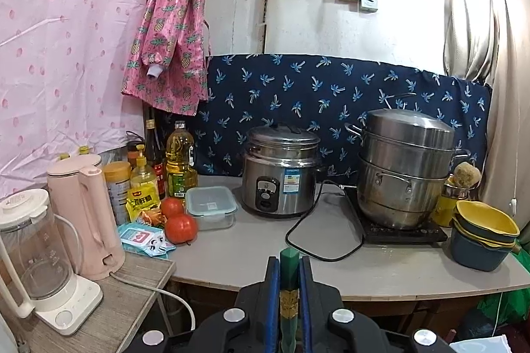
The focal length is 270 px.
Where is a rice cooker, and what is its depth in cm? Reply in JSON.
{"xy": [282, 155], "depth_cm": 76.4}
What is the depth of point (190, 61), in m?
0.807
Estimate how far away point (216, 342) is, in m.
0.064
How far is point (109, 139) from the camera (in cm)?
76.9
